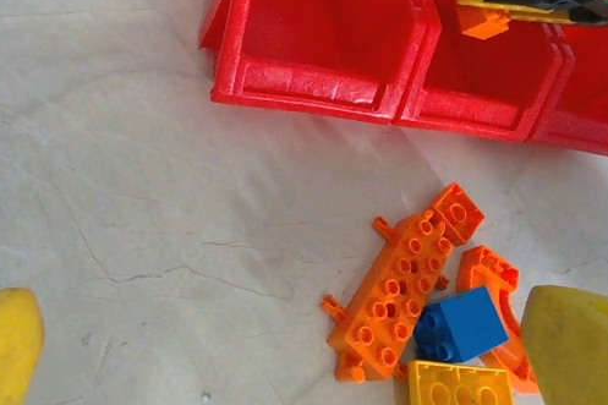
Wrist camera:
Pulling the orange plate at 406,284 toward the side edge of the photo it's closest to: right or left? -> right
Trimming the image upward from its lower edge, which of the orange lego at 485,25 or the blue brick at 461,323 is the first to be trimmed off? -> the blue brick
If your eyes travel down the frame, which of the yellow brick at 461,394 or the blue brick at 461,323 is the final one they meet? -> the yellow brick
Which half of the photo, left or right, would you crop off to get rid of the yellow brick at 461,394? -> right
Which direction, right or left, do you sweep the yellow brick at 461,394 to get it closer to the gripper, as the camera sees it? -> left
